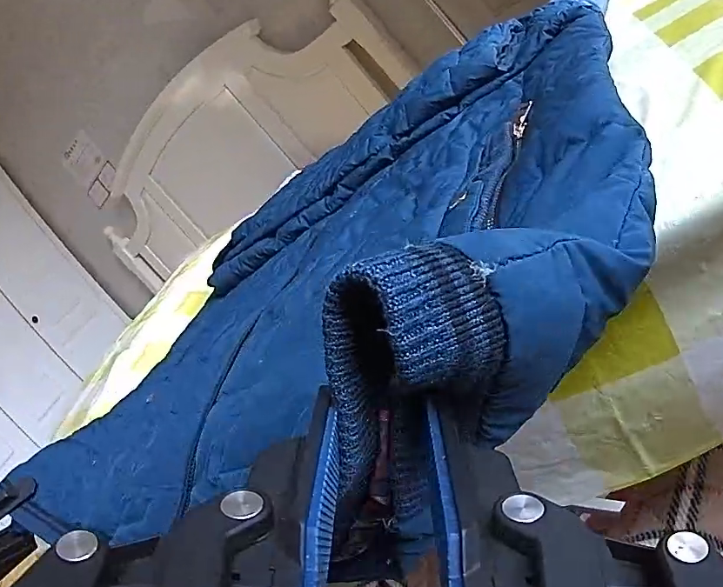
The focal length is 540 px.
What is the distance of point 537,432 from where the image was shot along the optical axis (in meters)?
0.179

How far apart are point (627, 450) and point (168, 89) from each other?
183.3 centimetres

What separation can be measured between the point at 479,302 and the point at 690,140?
5.06 inches

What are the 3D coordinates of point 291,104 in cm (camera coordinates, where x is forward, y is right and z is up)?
(157.4, -22.1, 57.9)

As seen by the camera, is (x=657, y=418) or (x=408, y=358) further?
(x=657, y=418)

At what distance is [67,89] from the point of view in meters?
1.908

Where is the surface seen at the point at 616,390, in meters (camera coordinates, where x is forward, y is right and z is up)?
(0.165, 0.085, -0.034)

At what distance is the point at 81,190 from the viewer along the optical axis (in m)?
2.237

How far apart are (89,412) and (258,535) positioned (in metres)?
0.649

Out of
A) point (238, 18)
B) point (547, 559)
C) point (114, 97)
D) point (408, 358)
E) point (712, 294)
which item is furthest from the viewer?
point (114, 97)

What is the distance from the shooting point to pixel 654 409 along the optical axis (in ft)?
0.531

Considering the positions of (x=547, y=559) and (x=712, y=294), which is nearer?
(x=547, y=559)

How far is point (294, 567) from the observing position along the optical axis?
2.79 inches

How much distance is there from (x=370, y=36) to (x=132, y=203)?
1.261 m

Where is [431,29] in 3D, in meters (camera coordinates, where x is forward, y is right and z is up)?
(1.332, 0.185, 0.721)

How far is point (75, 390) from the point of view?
2301 mm

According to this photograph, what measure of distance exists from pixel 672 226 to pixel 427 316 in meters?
0.098

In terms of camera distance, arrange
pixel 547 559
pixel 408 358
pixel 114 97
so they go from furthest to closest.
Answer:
pixel 114 97, pixel 408 358, pixel 547 559

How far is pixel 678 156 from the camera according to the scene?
0.539 ft

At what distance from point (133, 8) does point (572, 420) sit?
196.3 cm

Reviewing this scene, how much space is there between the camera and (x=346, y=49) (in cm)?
140.6

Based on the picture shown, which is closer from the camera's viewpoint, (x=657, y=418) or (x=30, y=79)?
(x=657, y=418)

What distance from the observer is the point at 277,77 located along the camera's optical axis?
1537 millimetres
